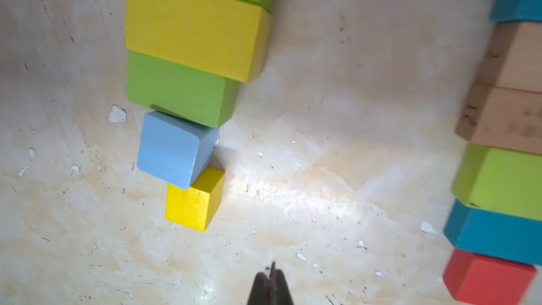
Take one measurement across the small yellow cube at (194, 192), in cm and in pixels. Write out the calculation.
Actual size ≈ 2.9 cm
Edge pixels: (184, 225), (200, 175)
Apparent size = √((200 − 184)² + (225 − 175)²) = 52 px
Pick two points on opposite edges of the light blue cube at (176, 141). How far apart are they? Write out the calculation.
Actual size ≈ 3.3 cm
Edge pixels: (165, 181), (183, 119)
Apparent size = √((183 − 165)² + (181 − 119)²) = 65 px
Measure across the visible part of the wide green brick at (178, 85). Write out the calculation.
Actual size ≈ 2.4 cm
Edge pixels: (170, 114), (184, 65)
Apparent size = √((184 − 170)² + (114 − 65)²) = 51 px
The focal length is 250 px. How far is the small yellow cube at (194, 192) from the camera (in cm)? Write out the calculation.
Depth = focal length × actual size ÷ apparent size = 250 × 2.9 ÷ 52 = 13.9 cm
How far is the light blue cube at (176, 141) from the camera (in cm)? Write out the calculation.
Depth = focal length × actual size ÷ apparent size = 250 × 3.3 ÷ 65 = 12.7 cm
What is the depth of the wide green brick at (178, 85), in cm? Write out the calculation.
Depth = focal length × actual size ÷ apparent size = 250 × 2.4 ÷ 51 = 11.8 cm
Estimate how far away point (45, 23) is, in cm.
15.1
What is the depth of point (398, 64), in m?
0.13
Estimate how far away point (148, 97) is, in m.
0.13
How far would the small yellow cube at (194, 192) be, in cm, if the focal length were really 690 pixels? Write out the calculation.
Depth = focal length × actual size ÷ apparent size = 690 × 2.9 ÷ 52 = 38.5 cm
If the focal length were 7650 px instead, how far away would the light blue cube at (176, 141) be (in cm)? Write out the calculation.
Depth = focal length × actual size ÷ apparent size = 7650 × 3.3 ÷ 65 = 388.4 cm
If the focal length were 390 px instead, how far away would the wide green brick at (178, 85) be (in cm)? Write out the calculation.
Depth = focal length × actual size ÷ apparent size = 390 × 2.4 ÷ 51 = 18.4 cm
